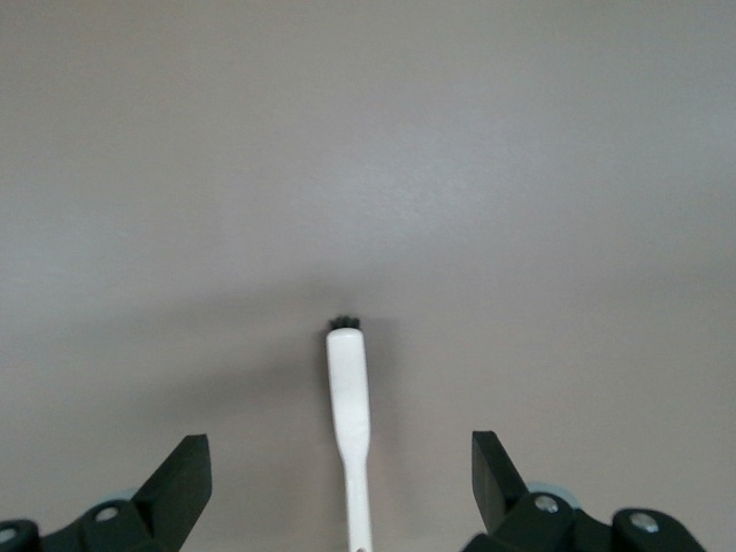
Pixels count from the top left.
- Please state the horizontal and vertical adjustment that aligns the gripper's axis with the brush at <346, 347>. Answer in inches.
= left 0.5, then down 2.0
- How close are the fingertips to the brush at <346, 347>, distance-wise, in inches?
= 12.2
